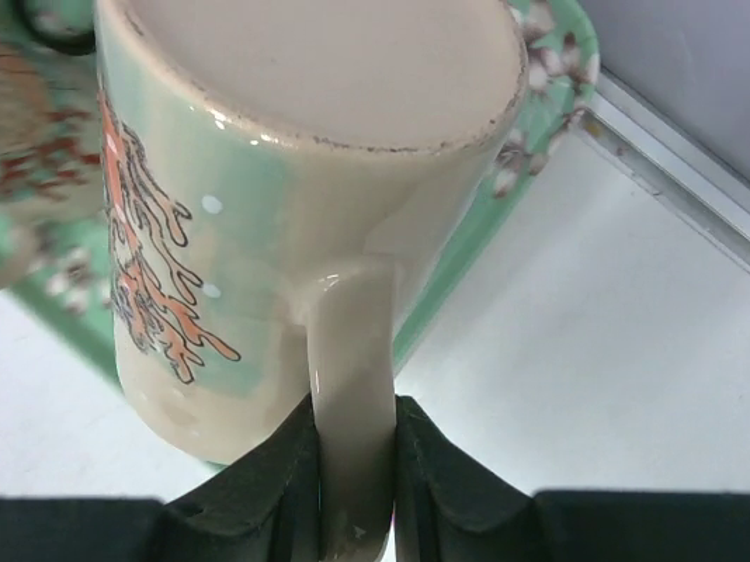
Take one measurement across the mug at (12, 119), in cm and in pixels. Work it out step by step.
Real size ~ 13.5 cm
Endpoints: (12, 30), (12, 283)
Size in the image = 283 - 30 = 253 px
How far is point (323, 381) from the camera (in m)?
0.127
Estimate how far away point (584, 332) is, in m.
0.285
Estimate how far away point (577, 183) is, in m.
0.282
